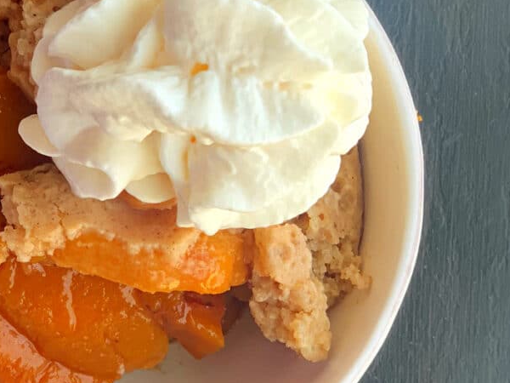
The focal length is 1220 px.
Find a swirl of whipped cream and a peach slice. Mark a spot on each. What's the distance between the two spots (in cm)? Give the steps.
Swirl of whipped cream: pixel (200, 73), depth ≈ 20.0 cm
Peach slice: pixel (158, 261), depth ≈ 21.9 cm
Difference in the image plane ≈ 3.3 cm
Depth difference = 21.9 − 20.0 = 1.9 cm
Straight-line distance = √(difference in the image plane² + depth difference²) = √(3.3² + 1.9²) = 3.8 cm
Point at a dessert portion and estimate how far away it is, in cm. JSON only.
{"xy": [110, 161], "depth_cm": 20.7}
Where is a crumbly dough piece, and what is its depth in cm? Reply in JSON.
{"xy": [61, 223], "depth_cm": 21.8}
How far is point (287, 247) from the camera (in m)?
0.22
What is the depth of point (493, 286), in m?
0.27
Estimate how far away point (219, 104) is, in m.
0.20
